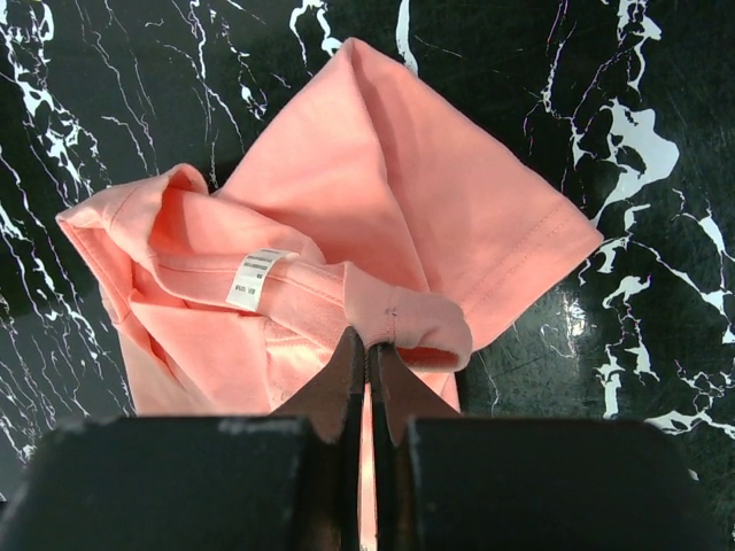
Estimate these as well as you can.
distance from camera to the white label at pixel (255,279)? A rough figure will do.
I'd say 20 cm.
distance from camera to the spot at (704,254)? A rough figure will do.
I'd say 19 cm.
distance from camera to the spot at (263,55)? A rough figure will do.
I'd say 23 cm.
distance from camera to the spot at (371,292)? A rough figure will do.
I'd say 15 cm.
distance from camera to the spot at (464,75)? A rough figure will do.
I'd say 20 cm.
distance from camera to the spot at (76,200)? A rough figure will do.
I'd say 32 cm.
